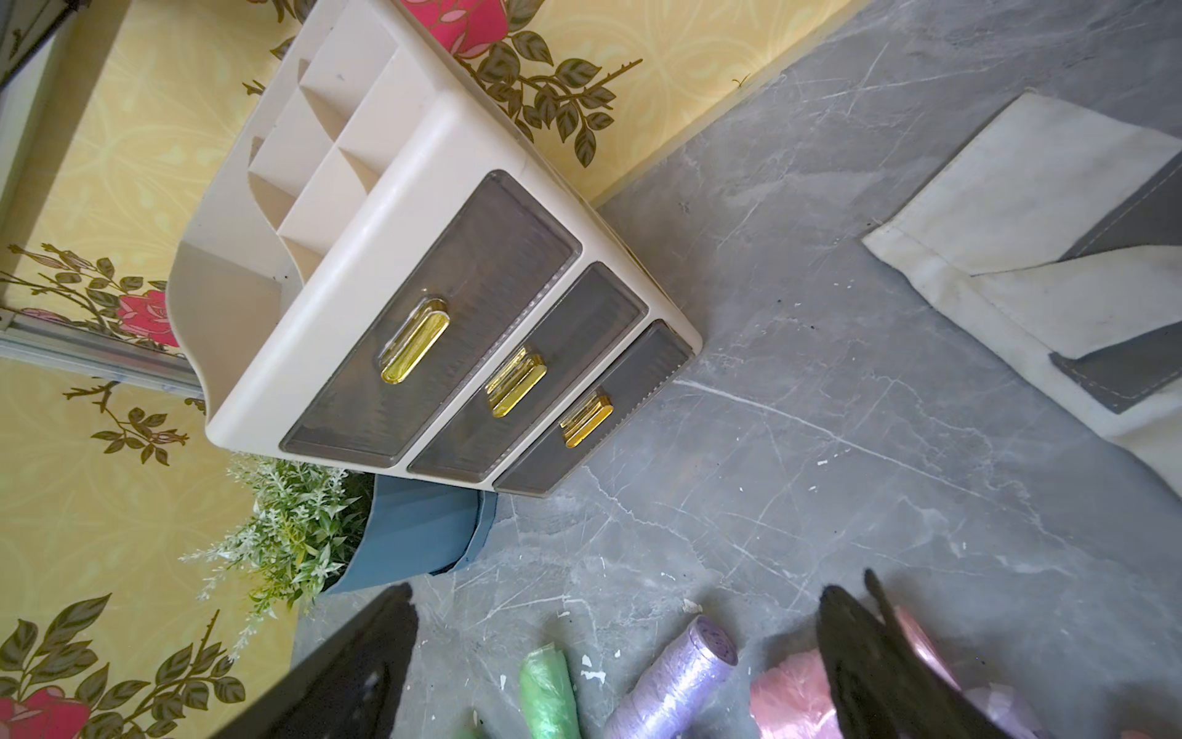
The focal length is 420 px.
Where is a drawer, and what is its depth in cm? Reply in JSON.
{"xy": [502, 250], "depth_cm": 19.3}
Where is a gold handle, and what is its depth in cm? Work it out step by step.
Pixel: (428, 321)
Edge pixels: (382, 378), (444, 302)
Span in pixels = √((444 − 382)² + (378 − 302)²) = 98 px
Actual span ≈ 5.1 cm
Depth = focal length × actual span ÷ span in pixels = 420 × 5.1 ÷ 98 = 21.9 cm
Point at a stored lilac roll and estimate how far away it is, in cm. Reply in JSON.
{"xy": [695, 663], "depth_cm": 25.5}
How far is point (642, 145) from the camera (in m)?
0.483
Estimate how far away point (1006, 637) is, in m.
0.209
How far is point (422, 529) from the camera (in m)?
0.372
